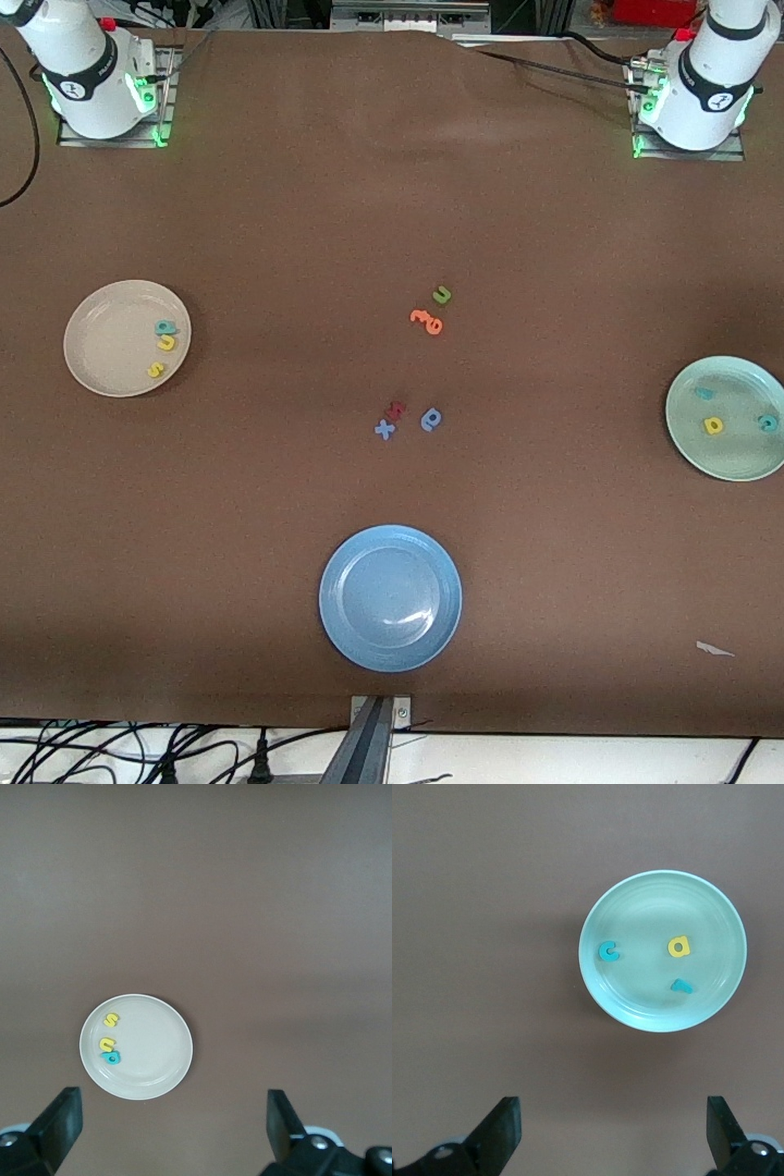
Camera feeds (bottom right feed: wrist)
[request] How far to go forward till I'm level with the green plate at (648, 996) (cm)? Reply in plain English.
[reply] The forward offset of the green plate at (648, 996) from the gripper's fingertips along the gripper's pointing direction is 24.9 cm.
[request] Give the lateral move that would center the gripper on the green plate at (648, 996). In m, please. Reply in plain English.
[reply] The lateral offset of the green plate at (648, 996) from the gripper fingertips is 0.028 m to the right.
